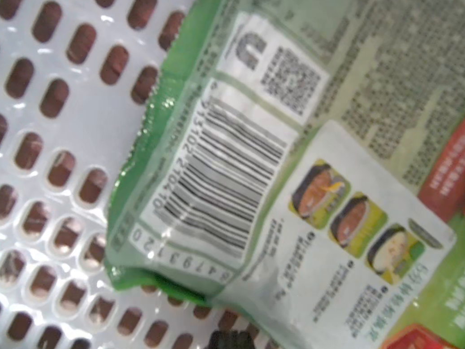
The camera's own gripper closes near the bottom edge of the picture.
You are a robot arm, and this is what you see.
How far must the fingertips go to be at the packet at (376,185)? 6.3 cm
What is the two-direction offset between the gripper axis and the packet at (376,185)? right 4.0 cm, up 4.7 cm
